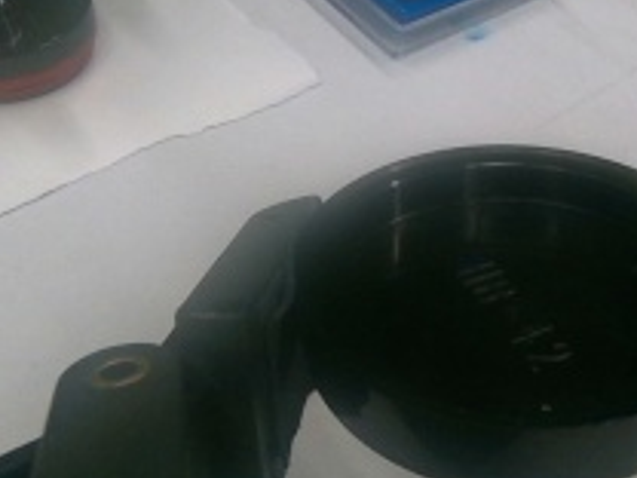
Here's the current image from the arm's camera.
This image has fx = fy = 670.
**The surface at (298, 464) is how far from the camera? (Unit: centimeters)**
approximately 14.7 cm

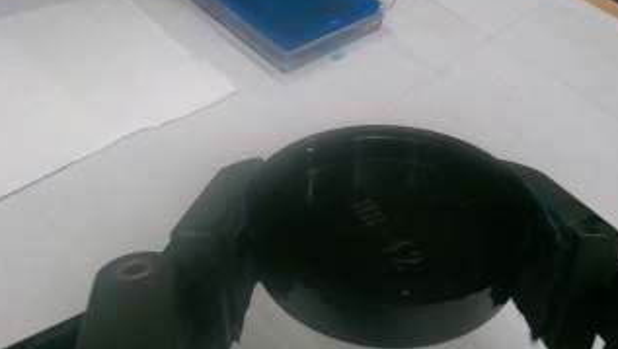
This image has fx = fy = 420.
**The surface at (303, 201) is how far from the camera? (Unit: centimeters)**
approximately 11.0 cm

